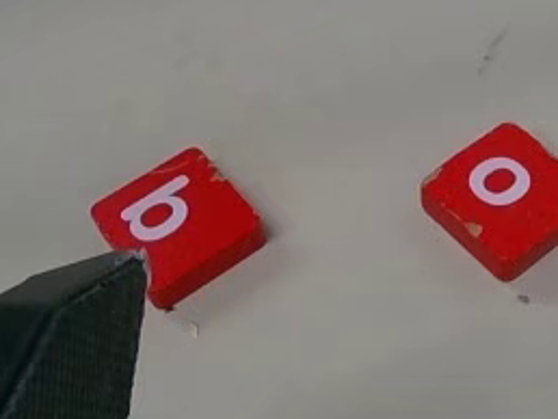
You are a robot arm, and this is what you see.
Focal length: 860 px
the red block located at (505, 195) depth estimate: 0.19 m.
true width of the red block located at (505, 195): 0.03 m.
